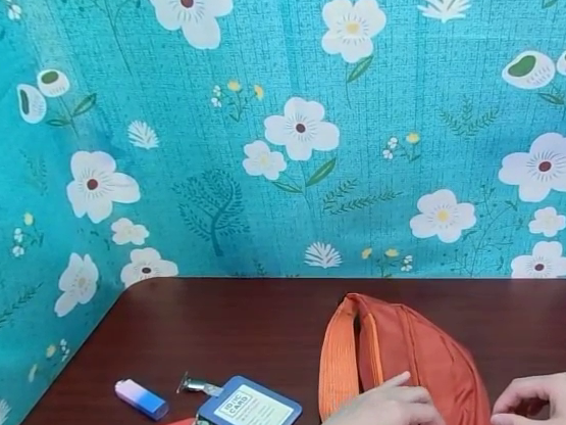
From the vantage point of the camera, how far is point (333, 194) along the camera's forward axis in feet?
2.181

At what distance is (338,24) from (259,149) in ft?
0.650

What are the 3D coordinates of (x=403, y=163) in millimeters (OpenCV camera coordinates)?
(157, -71, 620)

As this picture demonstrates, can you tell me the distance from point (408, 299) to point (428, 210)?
167 millimetres

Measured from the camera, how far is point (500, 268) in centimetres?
69.9

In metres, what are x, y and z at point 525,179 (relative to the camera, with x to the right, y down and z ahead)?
(0.331, -0.052, 0.618)

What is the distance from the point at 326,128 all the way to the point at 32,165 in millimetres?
328

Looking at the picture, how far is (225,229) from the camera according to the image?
75.2 cm

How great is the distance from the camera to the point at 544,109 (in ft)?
1.825

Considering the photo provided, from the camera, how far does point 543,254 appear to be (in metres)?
0.670

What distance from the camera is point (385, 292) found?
0.761 meters

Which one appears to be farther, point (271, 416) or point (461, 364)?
point (271, 416)

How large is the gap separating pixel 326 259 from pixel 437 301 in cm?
18.7

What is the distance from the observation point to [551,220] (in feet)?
2.117

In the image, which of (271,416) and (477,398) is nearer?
(477,398)

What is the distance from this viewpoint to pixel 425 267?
732 mm

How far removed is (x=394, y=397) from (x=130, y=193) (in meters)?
0.510

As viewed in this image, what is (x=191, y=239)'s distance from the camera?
0.786 metres

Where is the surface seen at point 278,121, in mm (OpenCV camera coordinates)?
(-4, -124, 614)

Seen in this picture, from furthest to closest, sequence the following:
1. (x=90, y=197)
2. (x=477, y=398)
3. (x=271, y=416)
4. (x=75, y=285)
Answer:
(x=90, y=197), (x=75, y=285), (x=271, y=416), (x=477, y=398)

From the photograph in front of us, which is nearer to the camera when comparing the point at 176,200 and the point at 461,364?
the point at 461,364

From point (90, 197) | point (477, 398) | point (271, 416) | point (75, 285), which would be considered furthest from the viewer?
point (90, 197)

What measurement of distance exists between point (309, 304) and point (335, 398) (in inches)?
10.45
